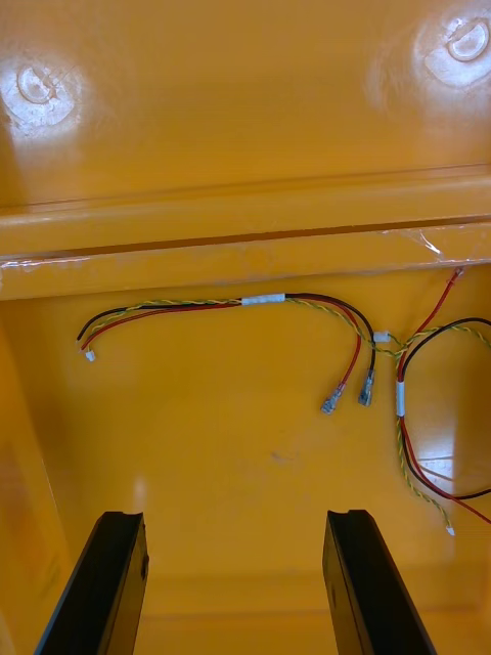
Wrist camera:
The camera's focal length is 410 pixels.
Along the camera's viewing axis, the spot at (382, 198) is 15cm out.
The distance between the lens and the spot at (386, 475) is 26cm.
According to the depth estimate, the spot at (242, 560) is 29cm from the camera.
